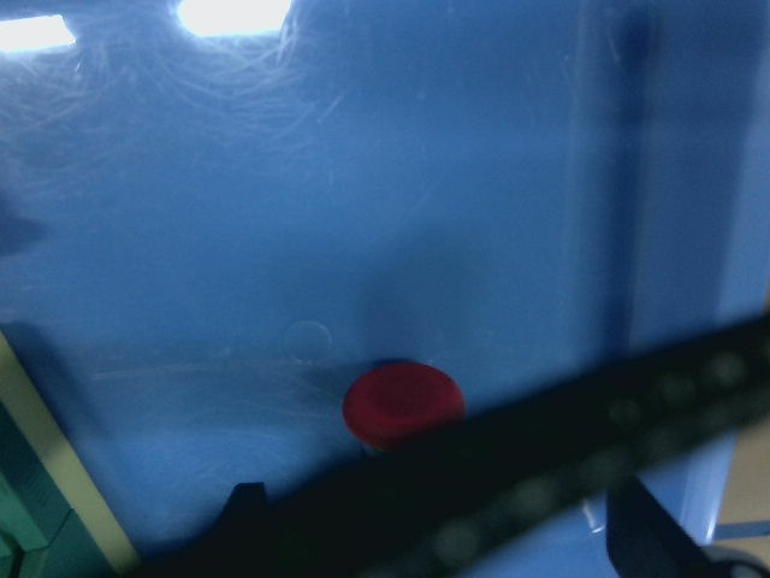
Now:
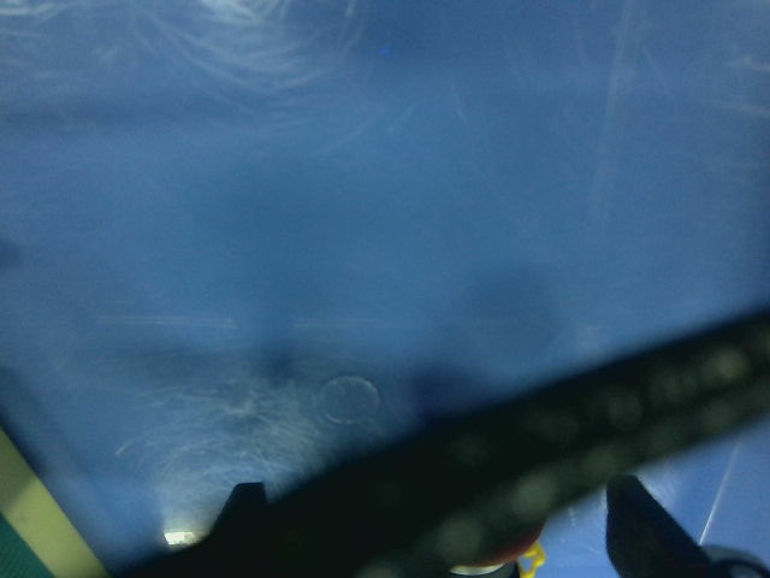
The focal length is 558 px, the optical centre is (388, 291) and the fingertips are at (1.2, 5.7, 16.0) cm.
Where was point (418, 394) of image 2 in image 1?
[360, 329]
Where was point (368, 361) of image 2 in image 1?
[319, 307]
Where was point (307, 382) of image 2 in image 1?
[272, 327]
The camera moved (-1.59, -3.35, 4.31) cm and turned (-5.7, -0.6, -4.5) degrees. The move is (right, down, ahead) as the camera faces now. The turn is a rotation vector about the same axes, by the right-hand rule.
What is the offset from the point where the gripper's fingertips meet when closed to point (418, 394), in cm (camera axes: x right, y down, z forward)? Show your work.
Same point in image 1: (360, 329)
Lens distortion: small
With the camera's turn undone = (360, 329) rotated by (5.7, 0.6, 4.5) degrees = (365, 271)
Disparity in y = 271 - 394 = -123 px
Pixels from centre = 271 - 291 = -20 px
Depth = (focal length * move down - pixels from centre * move ahead) / disparity = (558 * (-3.35) - (-20) * 4.31) / (-123) = (-1869.3 - (-86.2)) / (-123) = -1783.1 / (-123) = 14.5 cm
Right of the camera = (x - centre x) * depth / focal length = (418 - 388) * 14.5 / 558 = 0.8 cm
Down from the camera = (y - centre y) * depth / focal length = (394 - 291) * 14.5 / 558 = 2.7 cm
Offset = (right, down, depth) - fingertips = (0.8, 2.7, 14.5) - (1.2, 5.7, 16.0) = (-0.4, -3.0, -1.5) cm
Is that point where the fingertips would close? no
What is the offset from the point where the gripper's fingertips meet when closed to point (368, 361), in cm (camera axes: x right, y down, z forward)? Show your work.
Same point in image 1: (319, 307)
Lens distortion: small
With the camera's turn undone = (319, 307) rotated by (5.7, 0.6, 4.5) degrees = (326, 246)
Disparity in y = 246 - 361 = -115 px
Pixels from centre = 246 - 291 = -45 px
Depth = (focal length * move down - pixels from centre * move ahead) / disparity = (558 * (-3.35) - (-45) * 4.31) / (-115) = (-1869.3 - (-193.95)) / (-115) = -1675.35 / (-115) = 14.6 cm
Right of the camera = (x - centre x) * depth / focal length = (368 - 388) * 14.6 / 558 = -0.5 cm
Down from the camera = (y - centre y) * depth / focal length = (361 - 291) * 14.6 / 558 = 1.8 cm
Offset = (right, down, depth) - fingertips = (-0.5, 1.8, 14.6) - (1.2, 5.7, 16.0) = (-1.7, -3.9, -1.4) cm
Is that point where the fingertips would close? no
